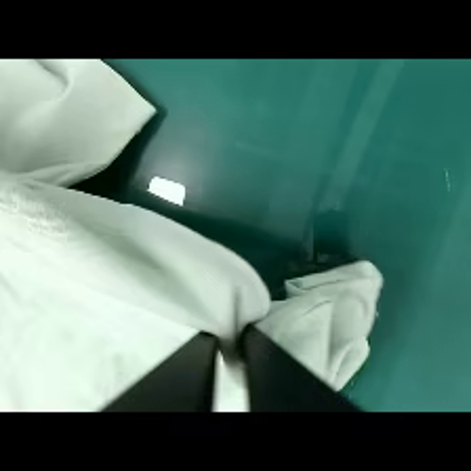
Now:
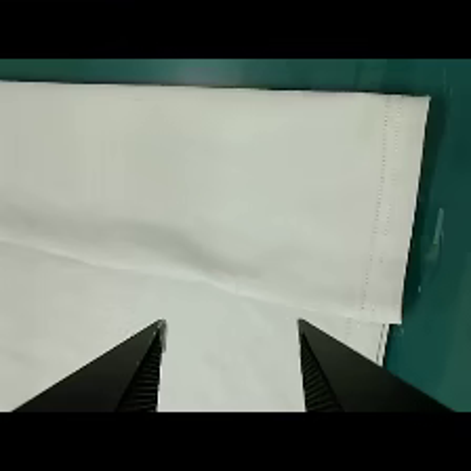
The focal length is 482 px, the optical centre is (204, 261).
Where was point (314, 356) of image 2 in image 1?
on the gripper
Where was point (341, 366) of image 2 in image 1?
on the gripper
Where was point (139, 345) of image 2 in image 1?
on the gripper
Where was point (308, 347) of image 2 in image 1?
on the gripper
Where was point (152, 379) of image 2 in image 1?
on the gripper
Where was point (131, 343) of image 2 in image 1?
on the gripper
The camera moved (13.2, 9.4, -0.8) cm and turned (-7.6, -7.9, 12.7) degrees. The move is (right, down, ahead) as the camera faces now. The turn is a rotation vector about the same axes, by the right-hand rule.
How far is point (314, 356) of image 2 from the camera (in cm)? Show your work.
Same point in image 1: it moves with the camera, so can't triangulate
Estimated depth ≈ 13.9 cm
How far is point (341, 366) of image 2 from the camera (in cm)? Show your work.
Same point in image 1: it moves with the camera, so can't triangulate
Estimated depth ≈ 12.5 cm
